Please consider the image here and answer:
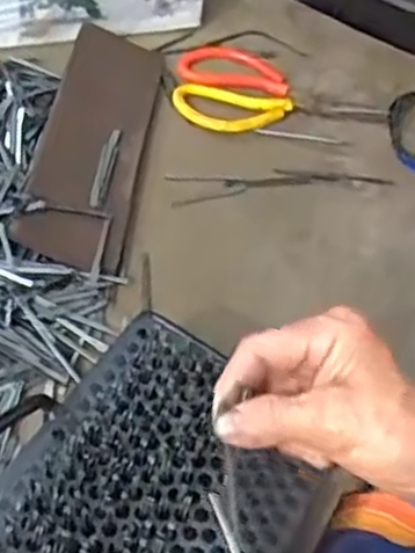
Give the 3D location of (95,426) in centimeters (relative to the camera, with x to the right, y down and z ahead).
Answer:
(-6.3, 8.4, 42.3)

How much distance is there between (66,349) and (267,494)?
0.605 feet

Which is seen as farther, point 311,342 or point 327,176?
point 327,176

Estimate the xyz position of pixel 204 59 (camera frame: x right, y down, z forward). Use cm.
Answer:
(-0.4, -20.4, 72.2)

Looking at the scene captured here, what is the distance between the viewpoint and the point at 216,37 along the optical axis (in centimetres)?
74.7

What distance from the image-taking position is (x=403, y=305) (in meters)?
0.595

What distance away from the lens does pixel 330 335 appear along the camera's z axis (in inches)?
14.15

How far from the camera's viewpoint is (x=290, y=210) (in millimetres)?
632

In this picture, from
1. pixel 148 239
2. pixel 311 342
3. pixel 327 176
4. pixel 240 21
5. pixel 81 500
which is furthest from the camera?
pixel 240 21

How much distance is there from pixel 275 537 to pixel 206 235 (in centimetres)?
26.5

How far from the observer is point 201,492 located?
412 millimetres

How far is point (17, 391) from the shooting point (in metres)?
0.506

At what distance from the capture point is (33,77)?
2.268 feet

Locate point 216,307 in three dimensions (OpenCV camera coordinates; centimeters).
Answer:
(0.6, 2.3, 56.7)

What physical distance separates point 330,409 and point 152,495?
121mm

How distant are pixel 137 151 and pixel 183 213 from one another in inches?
3.07

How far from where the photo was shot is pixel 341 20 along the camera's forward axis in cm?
79.6

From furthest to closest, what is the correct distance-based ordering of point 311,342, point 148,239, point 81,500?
point 148,239
point 81,500
point 311,342

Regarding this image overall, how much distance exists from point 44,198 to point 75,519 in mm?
258

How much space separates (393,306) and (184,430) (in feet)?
0.773

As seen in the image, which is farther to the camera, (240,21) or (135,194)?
(240,21)

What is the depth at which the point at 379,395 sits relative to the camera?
0.345 m
